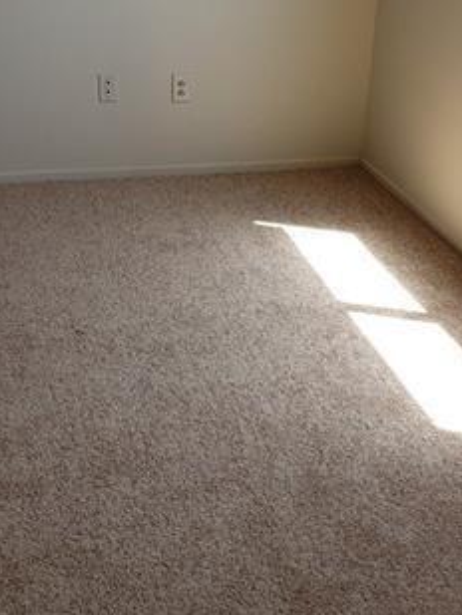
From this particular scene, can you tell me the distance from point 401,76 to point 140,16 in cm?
108

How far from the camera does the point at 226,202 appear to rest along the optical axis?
144 inches

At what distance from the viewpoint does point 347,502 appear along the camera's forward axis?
206 cm

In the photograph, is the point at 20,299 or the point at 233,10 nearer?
the point at 20,299

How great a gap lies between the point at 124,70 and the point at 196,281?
114 cm

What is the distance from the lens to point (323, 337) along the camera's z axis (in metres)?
2.73

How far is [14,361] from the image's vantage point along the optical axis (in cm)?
255

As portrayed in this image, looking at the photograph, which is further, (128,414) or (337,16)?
(337,16)

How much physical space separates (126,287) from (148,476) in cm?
97

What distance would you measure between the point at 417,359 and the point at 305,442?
546 millimetres

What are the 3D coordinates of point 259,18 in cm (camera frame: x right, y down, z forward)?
(12, -120, 372)

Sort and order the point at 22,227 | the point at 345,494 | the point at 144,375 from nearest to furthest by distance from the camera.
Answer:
the point at 345,494 < the point at 144,375 < the point at 22,227

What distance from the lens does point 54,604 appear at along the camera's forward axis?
1783mm

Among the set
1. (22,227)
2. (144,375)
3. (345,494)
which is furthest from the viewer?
(22,227)

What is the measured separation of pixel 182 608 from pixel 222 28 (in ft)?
8.48

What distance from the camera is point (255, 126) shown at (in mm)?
3923

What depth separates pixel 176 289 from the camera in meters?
2.97

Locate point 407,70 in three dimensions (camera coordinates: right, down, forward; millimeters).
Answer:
(708, -952, 3592)

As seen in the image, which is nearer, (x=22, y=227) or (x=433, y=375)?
(x=433, y=375)

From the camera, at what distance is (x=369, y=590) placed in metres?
1.82

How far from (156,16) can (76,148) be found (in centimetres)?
63

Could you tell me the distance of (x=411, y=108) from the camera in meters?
3.59

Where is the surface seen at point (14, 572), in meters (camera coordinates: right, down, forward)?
(-0.42, 0.52, 1.85)
